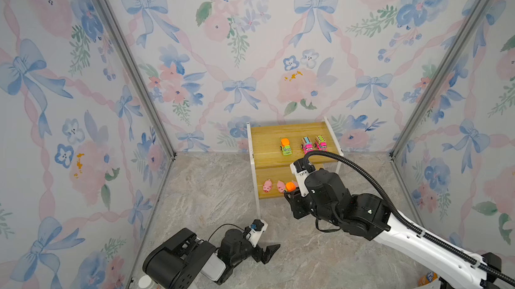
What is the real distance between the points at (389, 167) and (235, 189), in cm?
77.9
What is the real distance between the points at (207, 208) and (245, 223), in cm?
18.6
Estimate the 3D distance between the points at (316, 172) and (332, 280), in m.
0.521
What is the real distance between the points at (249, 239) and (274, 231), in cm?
17.5
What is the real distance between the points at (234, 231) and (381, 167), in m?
0.823
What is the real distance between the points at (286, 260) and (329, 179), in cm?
52.1
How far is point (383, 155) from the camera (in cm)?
121.8
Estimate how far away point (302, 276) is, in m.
0.844
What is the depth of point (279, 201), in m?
1.041
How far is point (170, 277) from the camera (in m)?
0.458
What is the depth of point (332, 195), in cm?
46.6
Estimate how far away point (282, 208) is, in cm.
102.1
